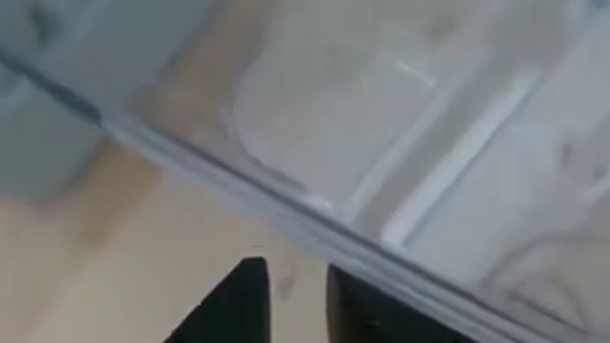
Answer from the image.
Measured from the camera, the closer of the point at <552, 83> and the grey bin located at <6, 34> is the grey bin located at <6, 34>.
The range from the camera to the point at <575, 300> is 16.5 cm.
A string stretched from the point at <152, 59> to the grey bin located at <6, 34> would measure 6.1 cm.
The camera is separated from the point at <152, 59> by 20.1 cm.
